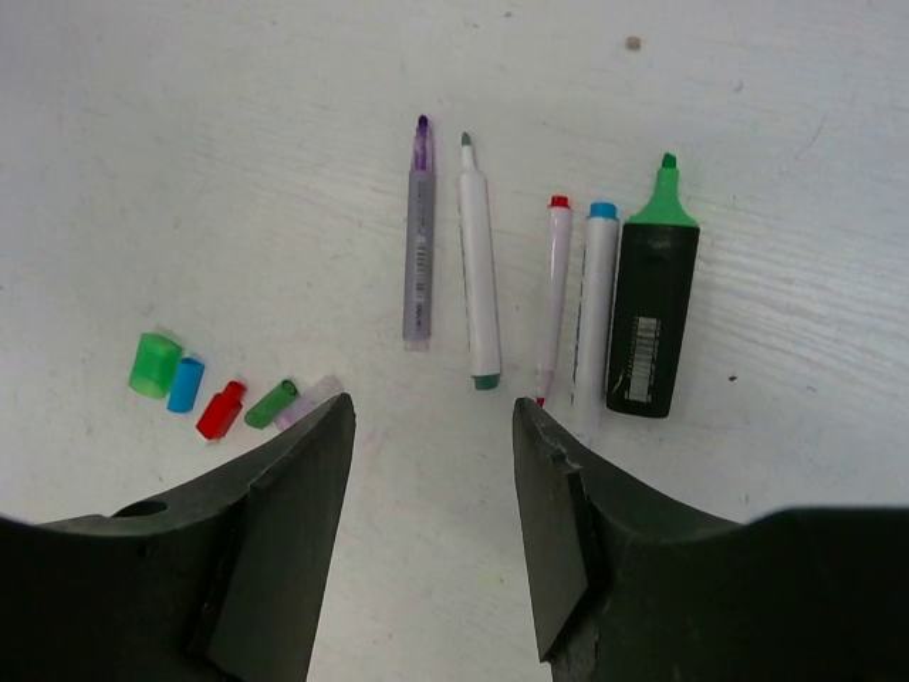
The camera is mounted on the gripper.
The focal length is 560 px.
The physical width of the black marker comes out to 2.6 cm.
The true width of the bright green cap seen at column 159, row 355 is 2.4 cm.
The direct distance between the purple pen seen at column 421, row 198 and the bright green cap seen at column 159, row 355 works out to 17.8 cm.
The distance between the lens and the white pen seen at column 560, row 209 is 22.6 cm.
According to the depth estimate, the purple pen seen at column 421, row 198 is 24.8 cm from the camera.
